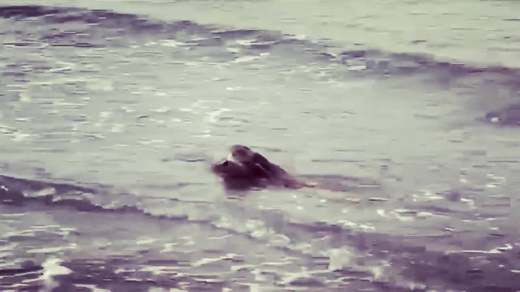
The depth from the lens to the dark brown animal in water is 4.73 m.
